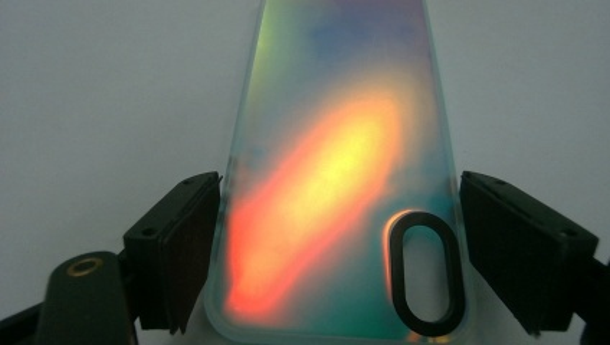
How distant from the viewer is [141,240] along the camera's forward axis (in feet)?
0.20

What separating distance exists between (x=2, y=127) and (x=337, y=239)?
13.5 cm

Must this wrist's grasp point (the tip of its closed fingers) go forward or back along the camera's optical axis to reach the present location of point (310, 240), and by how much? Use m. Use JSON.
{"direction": "back", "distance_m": 0.025}

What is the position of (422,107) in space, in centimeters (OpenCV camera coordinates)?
(4.0, -2.3, 10.7)

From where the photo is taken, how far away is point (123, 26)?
0.473ft

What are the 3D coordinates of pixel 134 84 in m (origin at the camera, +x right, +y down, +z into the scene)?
(-0.071, -0.037, 0.129)

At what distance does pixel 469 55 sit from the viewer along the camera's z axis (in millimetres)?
139

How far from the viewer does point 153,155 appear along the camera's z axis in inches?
4.51

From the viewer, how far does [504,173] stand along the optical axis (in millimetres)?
119

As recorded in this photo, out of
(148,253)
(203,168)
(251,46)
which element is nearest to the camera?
(148,253)

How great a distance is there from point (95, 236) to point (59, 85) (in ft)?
0.24

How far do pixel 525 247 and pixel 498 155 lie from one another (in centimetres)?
6.4

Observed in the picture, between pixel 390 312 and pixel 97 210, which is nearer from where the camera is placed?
pixel 390 312

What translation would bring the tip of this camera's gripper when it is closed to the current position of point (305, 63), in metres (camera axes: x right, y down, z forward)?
(-0.009, -0.049, 0.006)

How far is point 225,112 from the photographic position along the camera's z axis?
0.12m

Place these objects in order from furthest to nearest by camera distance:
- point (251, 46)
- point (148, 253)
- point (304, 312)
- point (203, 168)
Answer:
point (251, 46) → point (203, 168) → point (304, 312) → point (148, 253)

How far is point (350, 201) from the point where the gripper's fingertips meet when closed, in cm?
2.1

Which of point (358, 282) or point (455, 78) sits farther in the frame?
point (455, 78)

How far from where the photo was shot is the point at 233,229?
0.292ft

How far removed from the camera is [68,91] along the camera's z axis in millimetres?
128

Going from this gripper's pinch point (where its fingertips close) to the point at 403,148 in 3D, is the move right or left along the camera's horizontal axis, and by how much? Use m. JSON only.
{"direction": "right", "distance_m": 0.022}

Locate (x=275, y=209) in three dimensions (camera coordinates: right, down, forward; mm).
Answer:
(-9, 11, 91)

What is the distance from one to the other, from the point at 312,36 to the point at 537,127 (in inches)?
3.86

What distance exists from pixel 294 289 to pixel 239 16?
12.6cm

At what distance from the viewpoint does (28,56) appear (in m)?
0.14

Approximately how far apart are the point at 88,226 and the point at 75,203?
11mm

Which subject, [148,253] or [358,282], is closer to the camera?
[148,253]
